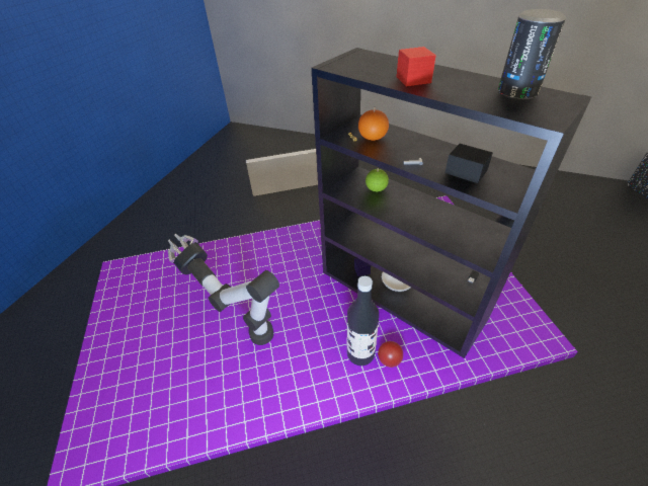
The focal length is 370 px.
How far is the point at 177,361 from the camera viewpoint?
3.335ft

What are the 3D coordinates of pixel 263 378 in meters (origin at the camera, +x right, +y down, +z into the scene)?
(-0.158, 0.354, 0.973)

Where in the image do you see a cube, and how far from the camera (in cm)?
(415, 66), 67.0 cm

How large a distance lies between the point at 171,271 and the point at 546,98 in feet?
3.77

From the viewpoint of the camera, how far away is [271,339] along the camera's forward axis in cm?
105.1

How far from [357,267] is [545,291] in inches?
64.34

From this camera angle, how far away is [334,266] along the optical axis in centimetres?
122.9

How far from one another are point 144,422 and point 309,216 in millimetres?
2054

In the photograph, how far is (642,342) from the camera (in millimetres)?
1963

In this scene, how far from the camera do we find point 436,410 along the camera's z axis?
5.742 ft

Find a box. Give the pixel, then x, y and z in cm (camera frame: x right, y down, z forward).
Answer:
(468, 162), at (27.8, -15.5, 71.6)

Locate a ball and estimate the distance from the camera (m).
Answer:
(390,353), 0.942 m

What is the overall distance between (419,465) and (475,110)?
60.33 inches

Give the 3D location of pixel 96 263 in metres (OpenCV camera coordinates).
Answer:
(-1.556, 0.142, 2.542)

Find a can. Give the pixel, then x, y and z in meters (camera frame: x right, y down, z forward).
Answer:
(531, 53), at (0.323, -0.296, 0.579)

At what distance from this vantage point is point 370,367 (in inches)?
38.78

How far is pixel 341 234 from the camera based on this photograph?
1108 mm

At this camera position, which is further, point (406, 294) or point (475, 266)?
point (406, 294)

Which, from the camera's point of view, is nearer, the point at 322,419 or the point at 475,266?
the point at 475,266

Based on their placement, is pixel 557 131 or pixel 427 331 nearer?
pixel 557 131

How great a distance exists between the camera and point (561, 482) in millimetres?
1524
